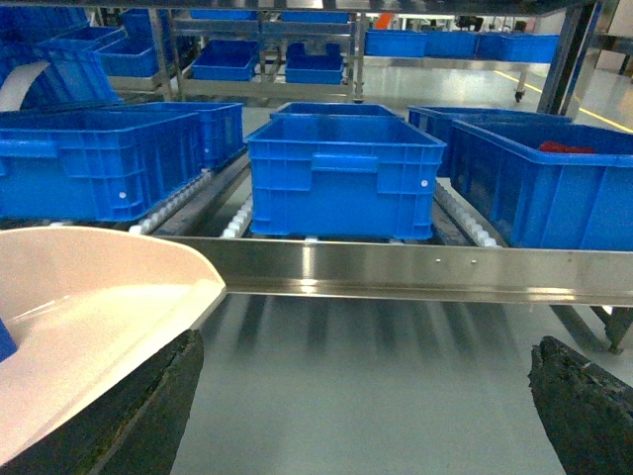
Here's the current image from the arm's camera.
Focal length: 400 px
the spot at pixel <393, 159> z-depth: 62.2 cm
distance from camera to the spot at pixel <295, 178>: 64.0 cm
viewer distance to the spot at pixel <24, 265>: 27.8 cm
